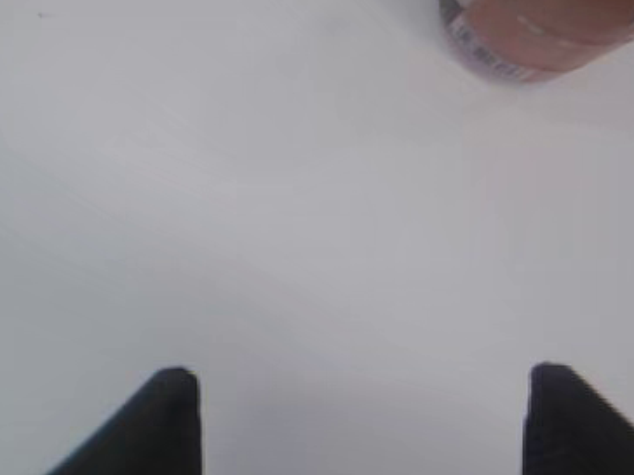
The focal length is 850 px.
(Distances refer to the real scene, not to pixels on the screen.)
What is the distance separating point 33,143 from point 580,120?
0.172 meters

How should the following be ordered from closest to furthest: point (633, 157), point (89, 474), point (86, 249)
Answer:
point (89, 474), point (86, 249), point (633, 157)

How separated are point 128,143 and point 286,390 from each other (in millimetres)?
89

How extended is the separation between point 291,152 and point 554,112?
0.088 m

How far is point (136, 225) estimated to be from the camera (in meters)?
0.260

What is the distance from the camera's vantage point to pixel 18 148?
25.6 centimetres

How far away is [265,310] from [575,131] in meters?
0.117

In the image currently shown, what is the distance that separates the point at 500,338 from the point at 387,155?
69mm

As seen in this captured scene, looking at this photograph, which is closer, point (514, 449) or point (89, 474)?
point (89, 474)

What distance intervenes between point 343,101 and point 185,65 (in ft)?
0.164

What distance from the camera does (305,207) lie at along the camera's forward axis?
0.875ft

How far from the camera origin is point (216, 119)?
0.263 metres

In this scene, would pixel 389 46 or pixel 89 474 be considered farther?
pixel 389 46

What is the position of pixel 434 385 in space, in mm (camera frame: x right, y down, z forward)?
(37, 47, 272)

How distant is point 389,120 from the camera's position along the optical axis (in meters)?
0.270

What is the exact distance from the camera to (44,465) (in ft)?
0.844

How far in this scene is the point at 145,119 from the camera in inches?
10.27

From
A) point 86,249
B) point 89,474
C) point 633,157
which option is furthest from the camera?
point 633,157

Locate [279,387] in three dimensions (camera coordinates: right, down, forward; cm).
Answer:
(-1.1, 4.6, 26.6)

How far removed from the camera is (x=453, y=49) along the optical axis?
27.3 centimetres

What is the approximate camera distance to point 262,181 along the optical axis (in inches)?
10.44

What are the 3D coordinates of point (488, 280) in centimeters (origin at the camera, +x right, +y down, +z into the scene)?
(5.5, 1.4, 27.4)

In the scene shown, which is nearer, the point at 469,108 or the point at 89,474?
the point at 89,474
